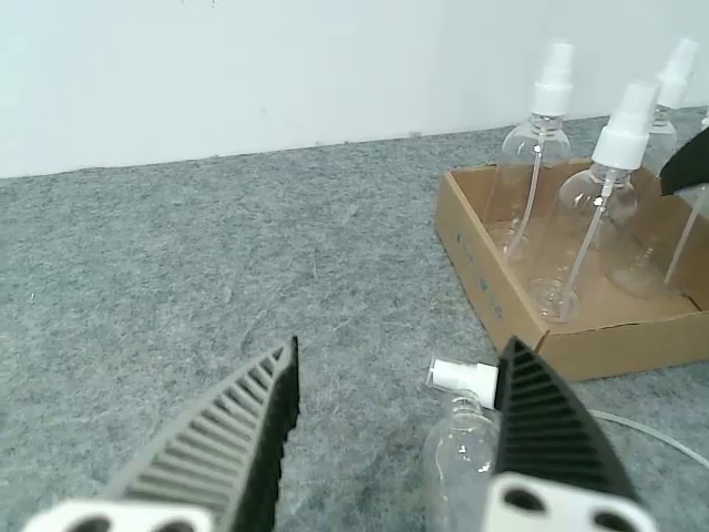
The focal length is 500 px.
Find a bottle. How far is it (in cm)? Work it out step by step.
Pixel: (535, 149)
Endpoints: (507, 137), (565, 164)
Apparent size = sqrt((565 - 507)^2 + (164 - 137)^2) = 64 px
True size ≈ 3.7 cm
Distance from the camera = focal length * true size / apparent size = 500 * 3.7 / 64 = 28.9 cm
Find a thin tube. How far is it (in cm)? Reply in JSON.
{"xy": [668, 440], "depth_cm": 23.9}
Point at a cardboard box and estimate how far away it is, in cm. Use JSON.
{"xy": [622, 333], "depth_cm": 23.4}
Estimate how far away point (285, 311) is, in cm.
28.9
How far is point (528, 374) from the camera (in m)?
0.109
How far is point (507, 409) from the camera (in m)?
0.098
